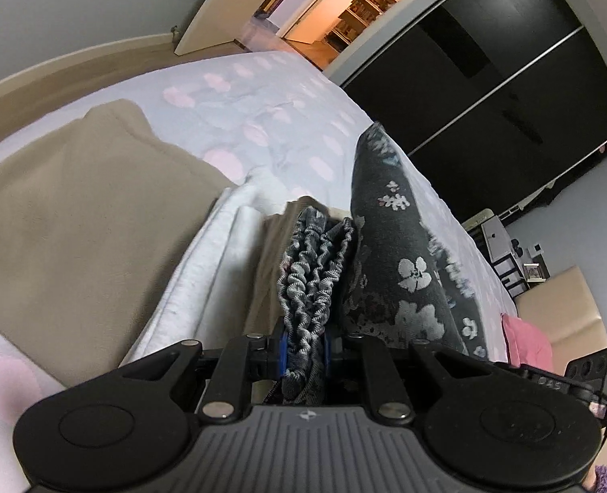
Report the depth value at the spot at (x=375, y=255). In millimetres, please.

132

i need the depth for the spot at (x=483, y=112)
In millimetres, please.

1582

Quick one: the spot at (x=81, y=215) nearer the lens than the spot at (x=156, y=96)?

Yes

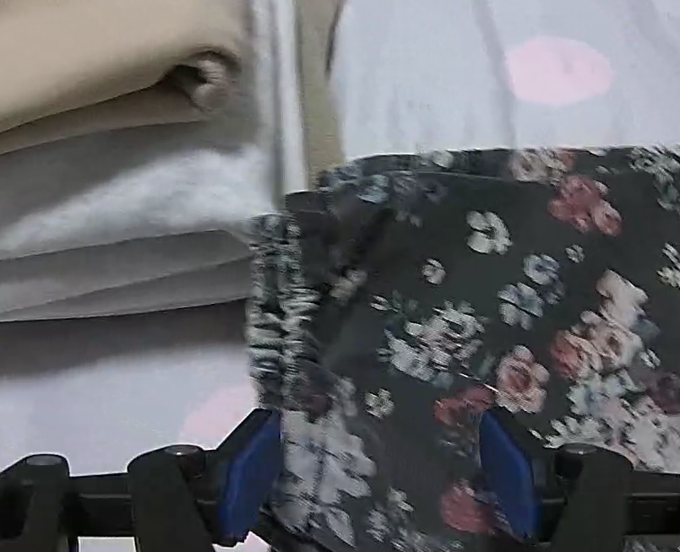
Report the depth value at the spot at (x=380, y=149). In millimetres, please.

316

i need the depth for the spot at (x=440, y=5)
In millimetres, please.

390

Quick one: the spot at (x=202, y=340) nearer the lens than the spot at (x=40, y=283)?

No

